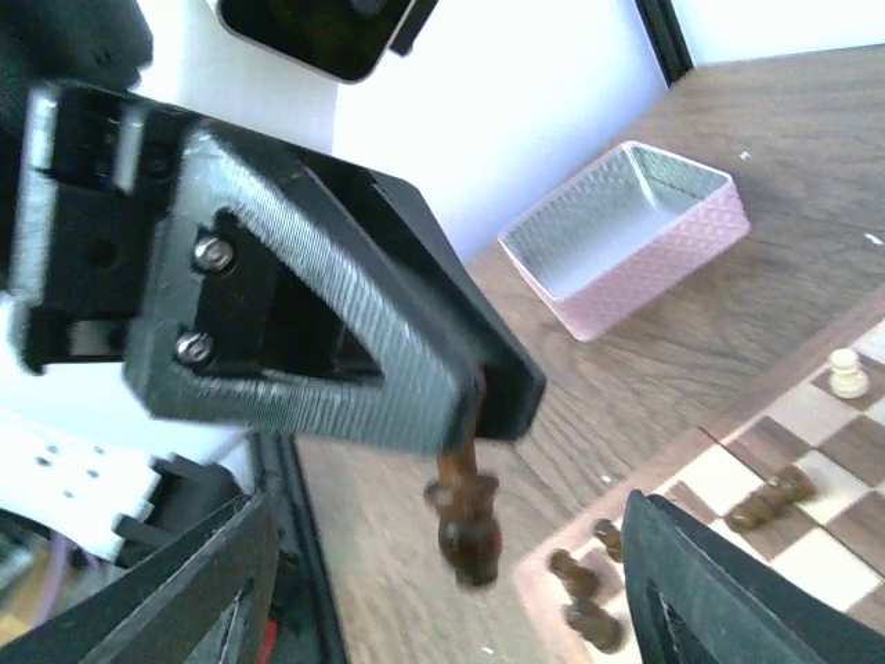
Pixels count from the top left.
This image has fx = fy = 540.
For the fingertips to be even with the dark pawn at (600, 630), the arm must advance 9.8 centimetres.
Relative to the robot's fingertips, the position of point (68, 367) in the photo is higher.
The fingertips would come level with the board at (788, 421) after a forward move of 17.0 centimetres.
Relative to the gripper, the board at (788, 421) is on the right.
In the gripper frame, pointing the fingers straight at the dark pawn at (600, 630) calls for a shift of 7.3 centimetres to the right and 16.3 centimetres down.
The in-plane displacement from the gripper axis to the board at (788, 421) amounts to 18.3 centimetres to the right and 9.3 centimetres down.
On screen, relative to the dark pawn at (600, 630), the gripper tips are higher.
